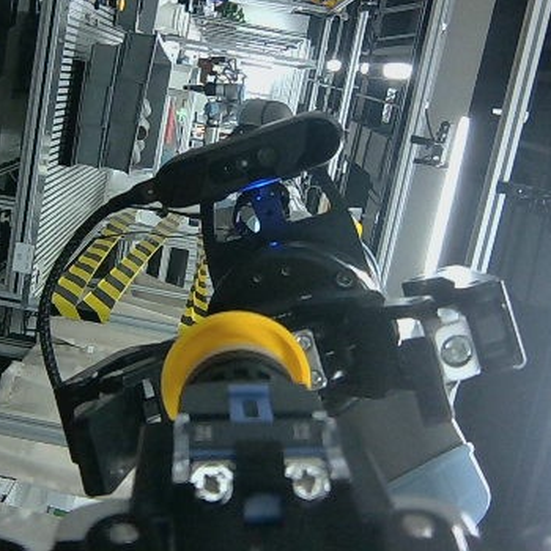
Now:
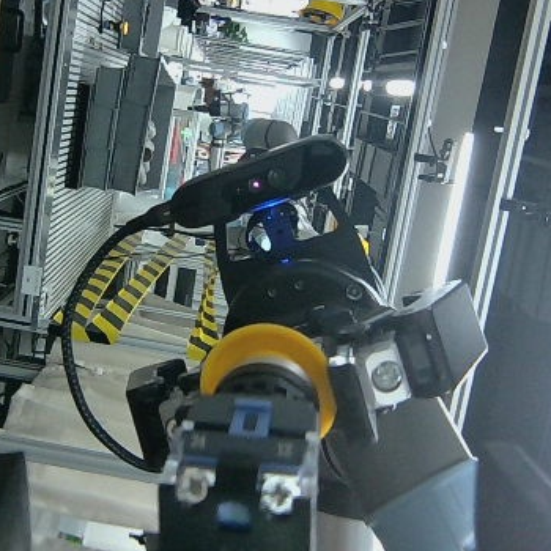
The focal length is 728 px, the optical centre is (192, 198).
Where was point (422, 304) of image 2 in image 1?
moved
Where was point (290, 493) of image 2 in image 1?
moved
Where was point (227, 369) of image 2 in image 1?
moved
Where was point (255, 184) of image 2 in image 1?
moved
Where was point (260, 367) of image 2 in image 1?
moved
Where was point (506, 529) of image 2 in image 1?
on the gripper
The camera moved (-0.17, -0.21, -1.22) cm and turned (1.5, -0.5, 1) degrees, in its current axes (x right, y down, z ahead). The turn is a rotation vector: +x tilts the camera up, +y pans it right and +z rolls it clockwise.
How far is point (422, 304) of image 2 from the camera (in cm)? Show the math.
Same point in image 1: it moved, so can't triangulate
Estimated depth ~ 30.4 cm
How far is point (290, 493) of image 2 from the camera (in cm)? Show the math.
Same point in image 1: it moved, so can't triangulate
Estimated depth ~ 20.3 cm
